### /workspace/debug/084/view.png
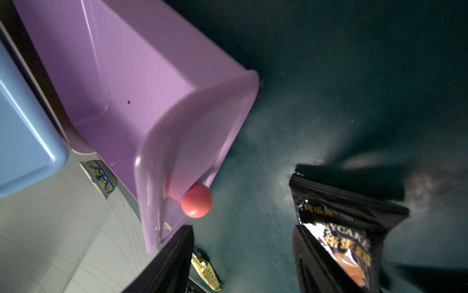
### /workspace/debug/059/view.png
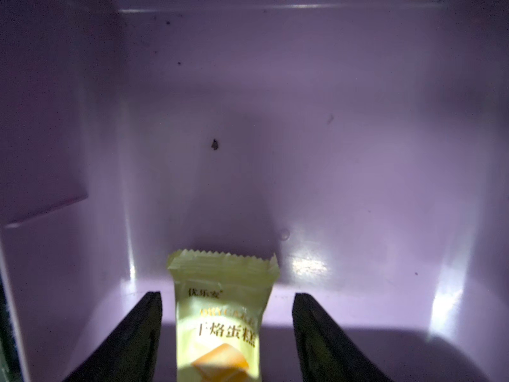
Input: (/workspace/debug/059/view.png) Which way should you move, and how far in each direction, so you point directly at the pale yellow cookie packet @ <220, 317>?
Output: Left 4 mm, then down 8 mm.
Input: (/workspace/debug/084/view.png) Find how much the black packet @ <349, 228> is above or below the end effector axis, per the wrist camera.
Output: Up 12 mm.
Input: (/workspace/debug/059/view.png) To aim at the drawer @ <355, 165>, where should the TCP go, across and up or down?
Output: Right 62 mm, then up 50 mm.
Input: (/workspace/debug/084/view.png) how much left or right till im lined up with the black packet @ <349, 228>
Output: Right 59 mm.
